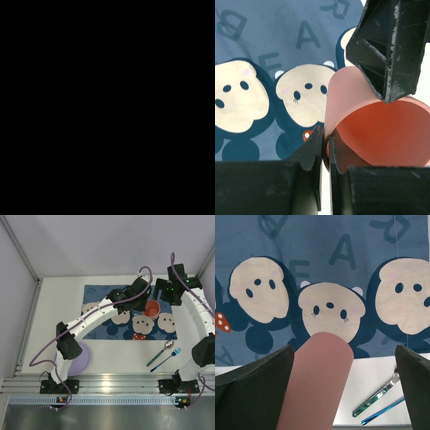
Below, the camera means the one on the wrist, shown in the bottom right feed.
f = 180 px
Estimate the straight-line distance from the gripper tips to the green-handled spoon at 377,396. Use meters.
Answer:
0.293 m
